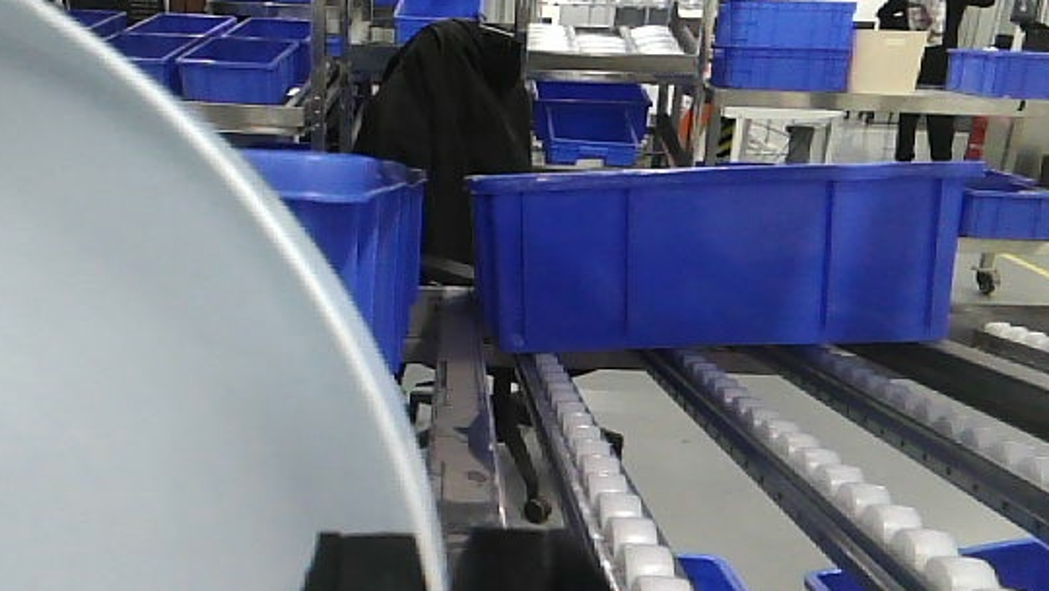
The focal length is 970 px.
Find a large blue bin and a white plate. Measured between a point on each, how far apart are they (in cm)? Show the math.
Large blue bin: at (719, 255), depth: about 91.3 cm
White plate: at (107, 397), depth: about 14.8 cm
Difference in the image plane: about 32.7 cm
Depth difference = 91.3 - 14.8 = 76.5 cm
Distance = sqrt(difference in the image plane^2 + depth difference^2) = sqrt(32.7^2 + 76.5^2) = 83.2 cm
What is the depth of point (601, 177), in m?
0.880
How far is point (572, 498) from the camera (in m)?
0.557
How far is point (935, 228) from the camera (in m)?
0.897
